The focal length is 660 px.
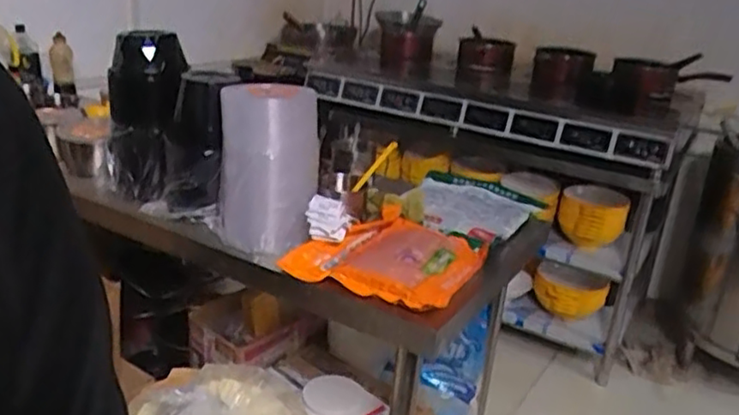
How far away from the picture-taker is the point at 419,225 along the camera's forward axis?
1335 millimetres

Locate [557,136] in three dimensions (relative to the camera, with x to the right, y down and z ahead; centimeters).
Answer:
(57.7, -21.7, 202.3)

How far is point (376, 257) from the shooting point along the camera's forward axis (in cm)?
120.8

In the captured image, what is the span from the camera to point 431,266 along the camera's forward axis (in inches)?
46.90

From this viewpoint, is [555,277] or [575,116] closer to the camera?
[575,116]

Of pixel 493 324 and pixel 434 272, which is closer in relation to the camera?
pixel 434 272

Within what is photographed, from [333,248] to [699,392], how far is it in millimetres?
1574

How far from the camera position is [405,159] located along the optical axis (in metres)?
2.430

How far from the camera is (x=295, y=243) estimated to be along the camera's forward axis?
47.88 inches

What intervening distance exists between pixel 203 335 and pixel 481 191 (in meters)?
0.743

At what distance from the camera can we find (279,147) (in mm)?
1201

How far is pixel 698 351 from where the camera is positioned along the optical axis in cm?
213.8

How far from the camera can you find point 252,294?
59.97 inches

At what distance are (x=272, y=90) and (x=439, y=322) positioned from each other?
0.502 metres

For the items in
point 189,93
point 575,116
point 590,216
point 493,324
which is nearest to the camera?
point 189,93

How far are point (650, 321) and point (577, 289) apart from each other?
1.099 feet

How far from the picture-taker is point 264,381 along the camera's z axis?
1286 millimetres

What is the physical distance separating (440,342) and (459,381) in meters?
0.556

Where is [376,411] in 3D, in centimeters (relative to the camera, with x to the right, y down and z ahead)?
(1.6, 43.7, 141.1)

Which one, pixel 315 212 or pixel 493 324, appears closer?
pixel 315 212

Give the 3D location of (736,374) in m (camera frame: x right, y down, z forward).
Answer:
(1.176, 0.534, 2.112)

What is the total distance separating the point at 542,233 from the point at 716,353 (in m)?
1.117

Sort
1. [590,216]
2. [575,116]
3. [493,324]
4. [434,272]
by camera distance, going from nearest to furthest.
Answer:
[434,272]
[493,324]
[575,116]
[590,216]
